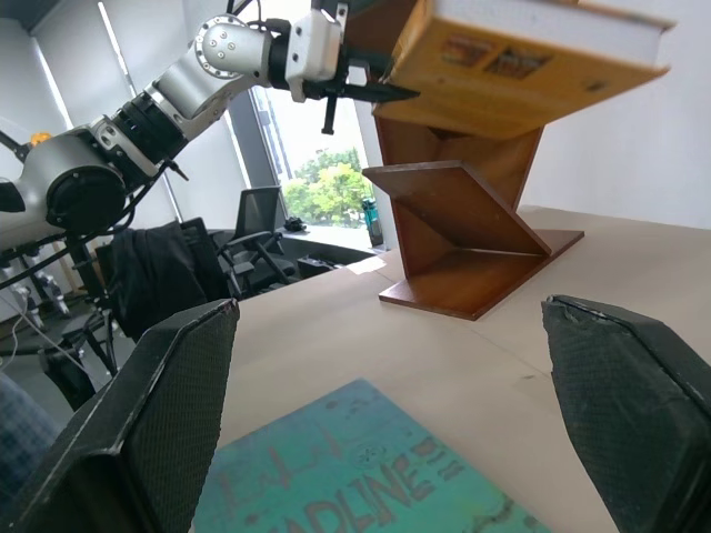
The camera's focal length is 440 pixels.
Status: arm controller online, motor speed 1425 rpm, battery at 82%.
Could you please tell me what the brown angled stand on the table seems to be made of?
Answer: Polished wood
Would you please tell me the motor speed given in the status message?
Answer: The motor speed is 1425 rpm.
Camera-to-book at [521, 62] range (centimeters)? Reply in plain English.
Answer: The book at [521, 62] sits about 32.8cm away.
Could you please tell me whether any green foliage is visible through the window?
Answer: Yes, green foliage can be seen outside the window.
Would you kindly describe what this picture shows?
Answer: A robot arm holds a thick yellow book by a brown stand on a pale table, while a teal book lies between two black gripper fingers in the foreground, with office chairs and a window behind.
